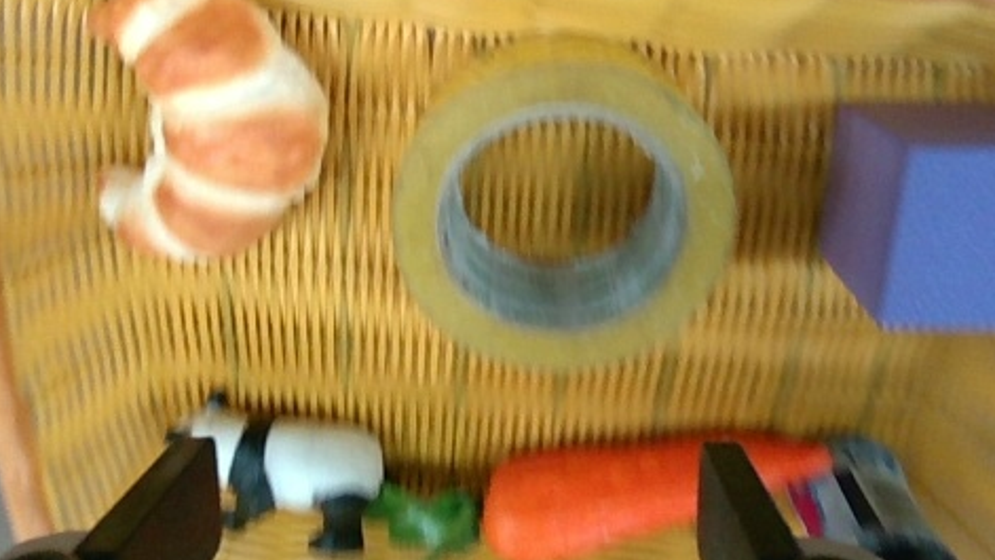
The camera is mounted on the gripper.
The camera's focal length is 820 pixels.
Question: open gripper how much for the tape @ (603, 307)?
(A) 15.9 cm
(B) 11.1 cm
(C) 22.8 cm
Answer: B

